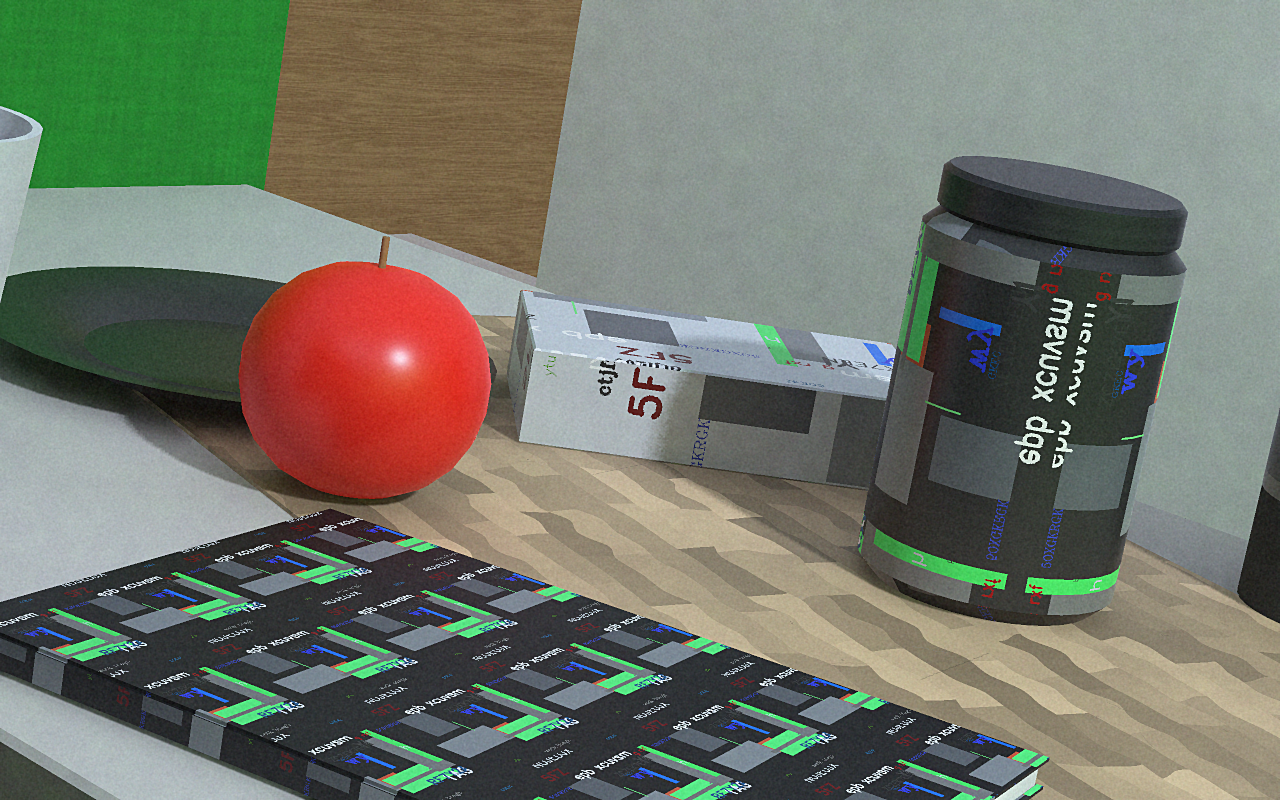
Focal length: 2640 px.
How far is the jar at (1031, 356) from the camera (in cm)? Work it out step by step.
Physical span ≈ 15.2 cm
Endpoints: (979, 618), (1069, 168)
Span in pixels = √((1069 − 979)² + (618 − 168)²) = 459 px
Distance from the camera = focal length × physical span ÷ span in pixels = 2640 × 15.2 ÷ 459 = 87.4 cm
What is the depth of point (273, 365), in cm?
83.1
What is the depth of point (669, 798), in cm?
63.7
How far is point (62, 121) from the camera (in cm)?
126.7
